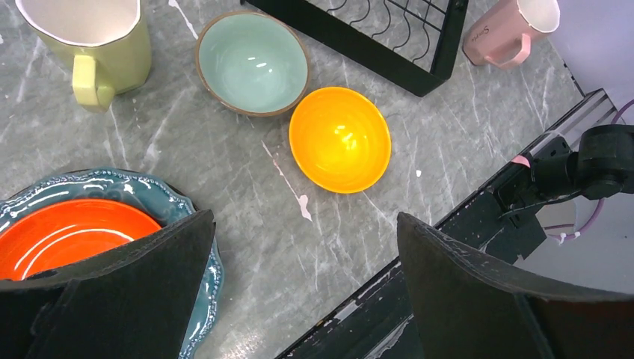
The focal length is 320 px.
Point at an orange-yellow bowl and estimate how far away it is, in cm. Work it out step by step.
Position in the image: (339, 140)
Edge pixels: (340, 87), (340, 192)
Span in the image = 192 − 87 = 105 px
Actual span ≈ 12.5 cm
Distance from the camera = focal length × actual span / span in the image = 320 × 12.5 / 105 = 38.1 cm
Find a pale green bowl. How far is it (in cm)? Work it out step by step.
Position in the image: (252, 56)
Edge pixels: (196, 63), (307, 63)
Span in the image = 307 − 196 = 111 px
Actual span ≈ 11.8 cm
Distance from the camera = focal length × actual span / span in the image = 320 × 11.8 / 111 = 34.0 cm
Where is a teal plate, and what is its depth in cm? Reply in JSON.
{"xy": [139, 190], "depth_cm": 30.1}
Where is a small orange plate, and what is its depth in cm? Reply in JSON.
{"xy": [78, 227], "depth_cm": 28.3}
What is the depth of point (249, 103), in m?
0.365
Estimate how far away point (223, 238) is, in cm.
35.8
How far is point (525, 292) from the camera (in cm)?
6.1
